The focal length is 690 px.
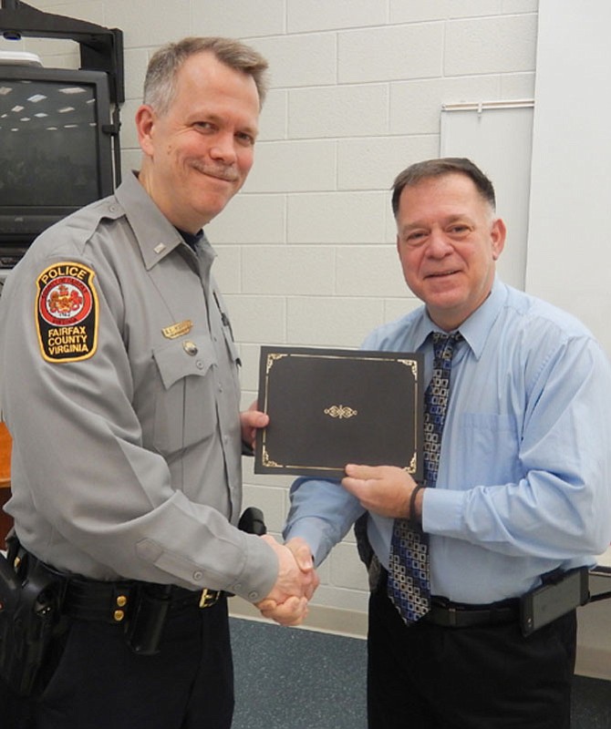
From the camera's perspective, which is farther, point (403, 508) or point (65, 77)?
point (65, 77)

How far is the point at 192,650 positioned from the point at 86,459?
1.62 feet

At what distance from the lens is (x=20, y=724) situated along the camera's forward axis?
1.30 metres

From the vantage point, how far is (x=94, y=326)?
3.64 feet

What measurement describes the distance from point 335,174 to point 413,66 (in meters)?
0.46

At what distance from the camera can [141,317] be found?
47.7 inches

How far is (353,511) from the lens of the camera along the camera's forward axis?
1540mm

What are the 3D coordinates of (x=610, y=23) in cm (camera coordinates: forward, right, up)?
(218, 96, 107)

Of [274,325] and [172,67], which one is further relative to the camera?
[274,325]

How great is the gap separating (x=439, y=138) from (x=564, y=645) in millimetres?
1731

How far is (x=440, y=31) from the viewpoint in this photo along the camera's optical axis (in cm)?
241

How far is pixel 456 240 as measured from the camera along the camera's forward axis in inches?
54.3

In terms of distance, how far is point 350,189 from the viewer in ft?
8.50

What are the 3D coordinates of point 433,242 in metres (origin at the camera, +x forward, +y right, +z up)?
(1.37, 0.25, 0.24)

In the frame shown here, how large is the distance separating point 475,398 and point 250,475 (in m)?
1.66

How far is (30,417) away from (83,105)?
1.78 meters

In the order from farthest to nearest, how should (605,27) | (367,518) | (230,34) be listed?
(230,34), (605,27), (367,518)

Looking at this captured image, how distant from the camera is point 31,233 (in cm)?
249

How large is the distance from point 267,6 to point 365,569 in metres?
2.19

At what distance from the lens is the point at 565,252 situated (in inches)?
91.6

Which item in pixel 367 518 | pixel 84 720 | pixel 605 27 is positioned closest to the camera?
pixel 84 720

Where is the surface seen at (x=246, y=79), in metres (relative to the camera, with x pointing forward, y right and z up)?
(1.29, -0.11, 0.53)
